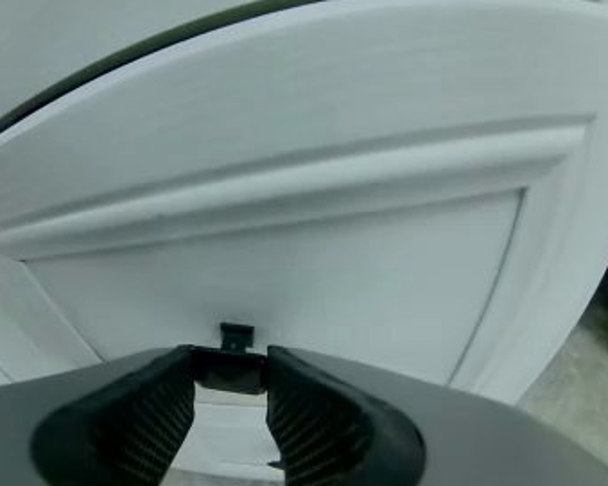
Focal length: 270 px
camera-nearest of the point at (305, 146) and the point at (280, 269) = the point at (305, 146)
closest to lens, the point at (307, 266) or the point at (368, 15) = the point at (368, 15)
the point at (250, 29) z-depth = 0.064 m
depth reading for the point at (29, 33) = 0.044 m
